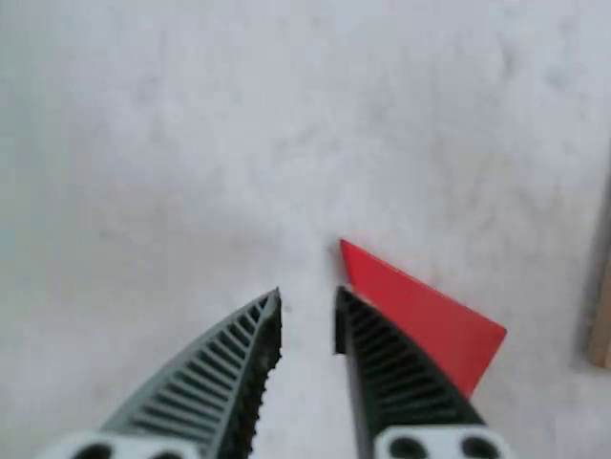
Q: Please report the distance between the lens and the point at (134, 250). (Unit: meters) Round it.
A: 0.15m
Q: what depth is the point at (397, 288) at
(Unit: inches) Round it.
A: 6in
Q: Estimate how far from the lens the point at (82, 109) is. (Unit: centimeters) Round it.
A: 15cm
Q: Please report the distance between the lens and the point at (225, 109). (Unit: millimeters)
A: 151mm
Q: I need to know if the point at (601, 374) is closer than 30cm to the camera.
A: yes
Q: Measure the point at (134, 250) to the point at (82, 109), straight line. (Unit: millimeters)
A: 51mm
